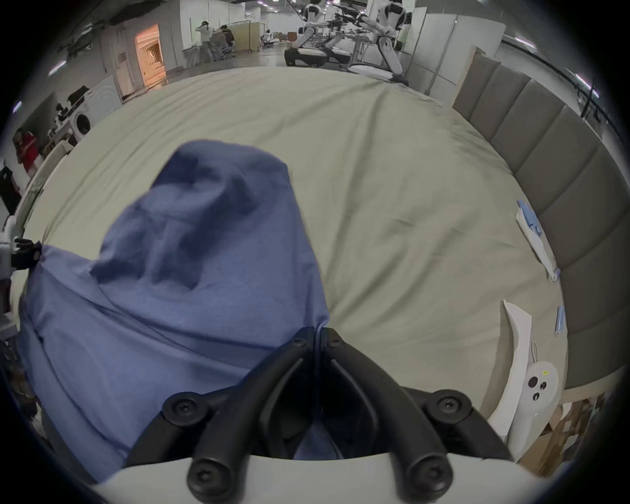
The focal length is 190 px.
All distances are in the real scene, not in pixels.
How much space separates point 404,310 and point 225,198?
159mm

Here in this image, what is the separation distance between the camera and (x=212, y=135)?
0.626ft

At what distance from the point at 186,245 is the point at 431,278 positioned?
193mm

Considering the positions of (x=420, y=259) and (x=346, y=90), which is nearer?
(x=420, y=259)

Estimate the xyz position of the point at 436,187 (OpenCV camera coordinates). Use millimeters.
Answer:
(147, -78, 186)

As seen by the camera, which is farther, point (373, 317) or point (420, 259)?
point (420, 259)

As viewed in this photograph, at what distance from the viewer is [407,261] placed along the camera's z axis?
0.447ft

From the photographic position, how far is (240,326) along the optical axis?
0.347 feet

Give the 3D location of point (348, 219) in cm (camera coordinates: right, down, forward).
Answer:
(2.7, -2.7, 14.8)

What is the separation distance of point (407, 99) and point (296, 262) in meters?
0.593

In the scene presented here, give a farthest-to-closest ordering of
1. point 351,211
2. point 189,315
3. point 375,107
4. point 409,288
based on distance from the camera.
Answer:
point 375,107 → point 351,211 → point 409,288 → point 189,315

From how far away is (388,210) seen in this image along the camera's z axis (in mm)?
157

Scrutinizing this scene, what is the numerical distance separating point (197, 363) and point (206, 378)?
12 millimetres

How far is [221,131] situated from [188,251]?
0.588ft

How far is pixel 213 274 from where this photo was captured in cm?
12.2

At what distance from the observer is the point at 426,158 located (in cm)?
21.5

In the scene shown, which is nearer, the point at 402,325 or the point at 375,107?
the point at 402,325

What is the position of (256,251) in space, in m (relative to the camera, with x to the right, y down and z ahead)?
(-0.042, -0.001, 0.129)

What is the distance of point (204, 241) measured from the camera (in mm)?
126

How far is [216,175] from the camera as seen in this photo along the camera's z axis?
13.9 centimetres

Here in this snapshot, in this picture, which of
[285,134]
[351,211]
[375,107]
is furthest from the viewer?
[375,107]

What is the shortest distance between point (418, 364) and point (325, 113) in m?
0.330

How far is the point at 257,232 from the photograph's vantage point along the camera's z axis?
0.442 feet
